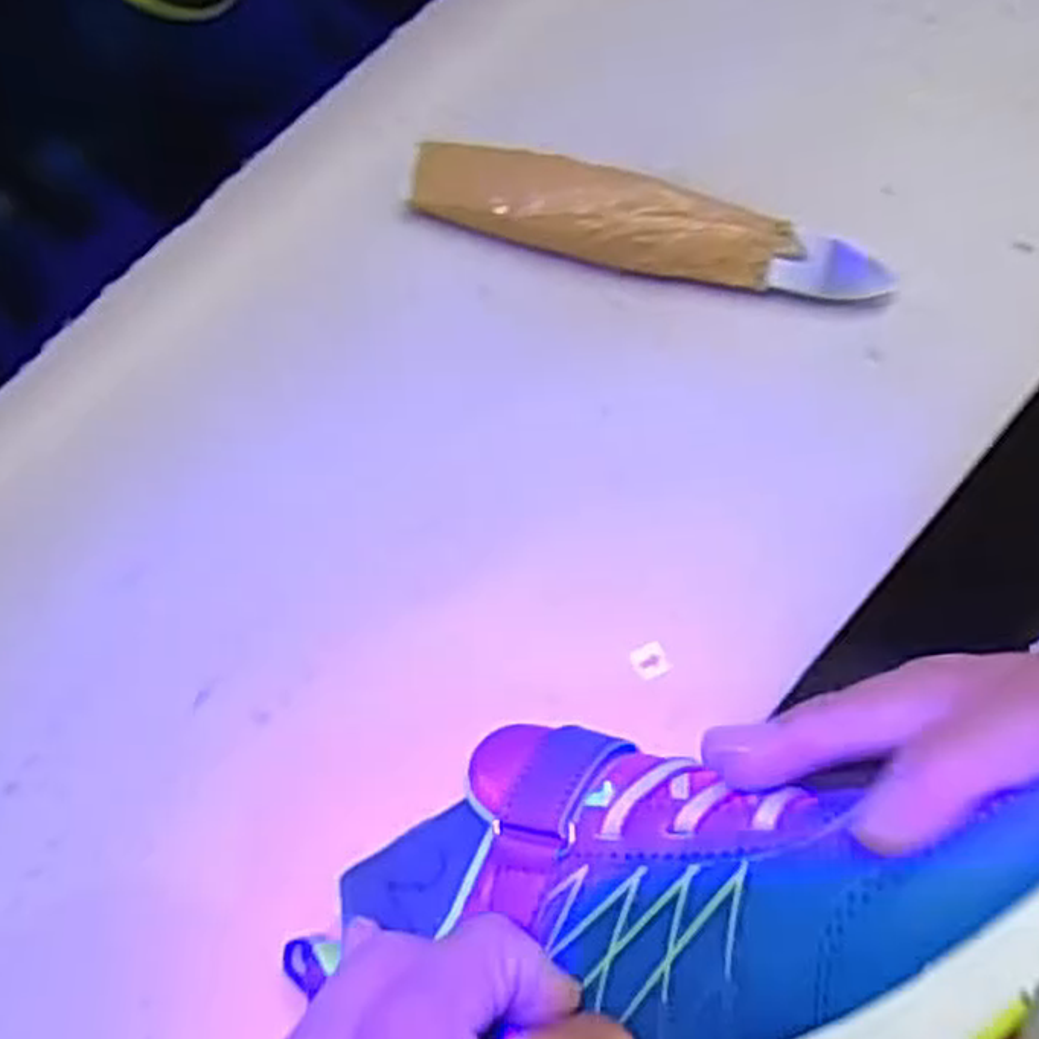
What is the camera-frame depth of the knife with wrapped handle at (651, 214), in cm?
36.7
